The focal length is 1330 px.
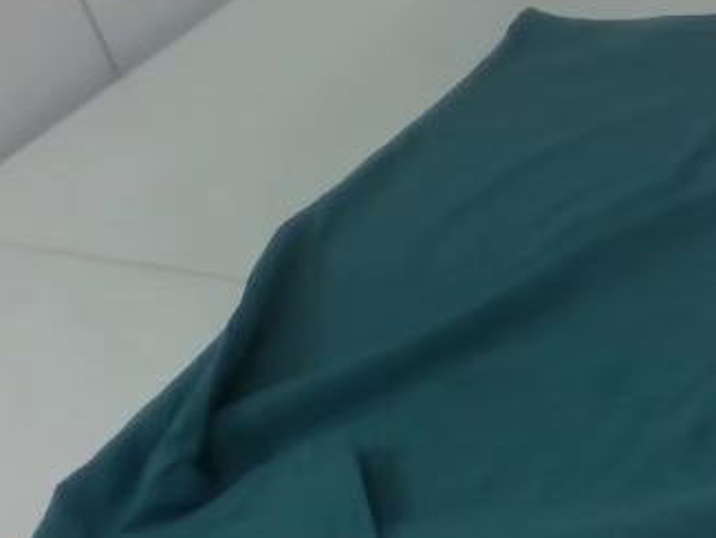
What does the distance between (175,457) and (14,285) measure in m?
0.27

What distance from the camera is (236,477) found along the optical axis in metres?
0.51

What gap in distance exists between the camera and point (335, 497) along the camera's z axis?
0.47 m

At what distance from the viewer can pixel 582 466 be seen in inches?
17.55

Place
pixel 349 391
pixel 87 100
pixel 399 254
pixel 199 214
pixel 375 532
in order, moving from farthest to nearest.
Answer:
pixel 87 100 > pixel 199 214 > pixel 399 254 > pixel 349 391 > pixel 375 532

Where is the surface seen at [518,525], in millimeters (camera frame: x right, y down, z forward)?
(52, 84, 429)

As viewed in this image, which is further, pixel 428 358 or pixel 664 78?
pixel 664 78

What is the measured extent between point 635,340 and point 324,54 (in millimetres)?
448

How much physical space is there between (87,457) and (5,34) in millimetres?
468

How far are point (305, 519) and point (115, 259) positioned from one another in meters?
0.30

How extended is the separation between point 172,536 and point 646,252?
0.22 m

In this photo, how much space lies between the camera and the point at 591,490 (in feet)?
1.42

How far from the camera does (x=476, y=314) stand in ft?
1.77

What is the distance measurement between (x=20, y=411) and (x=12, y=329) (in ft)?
0.29

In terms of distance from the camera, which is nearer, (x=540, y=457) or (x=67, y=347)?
(x=540, y=457)

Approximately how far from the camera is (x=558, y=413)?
47.6 centimetres

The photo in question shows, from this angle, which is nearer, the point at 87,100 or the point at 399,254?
the point at 399,254

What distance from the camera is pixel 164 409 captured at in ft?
1.79

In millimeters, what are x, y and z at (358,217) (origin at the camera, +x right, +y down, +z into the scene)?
(0, -26, 663)

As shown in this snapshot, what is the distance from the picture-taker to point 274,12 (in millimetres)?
1006

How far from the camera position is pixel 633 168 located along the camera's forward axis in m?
0.61

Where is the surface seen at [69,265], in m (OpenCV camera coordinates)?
(-0.159, -0.001, 0.747)

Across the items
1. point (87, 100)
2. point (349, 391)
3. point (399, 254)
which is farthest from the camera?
point (87, 100)
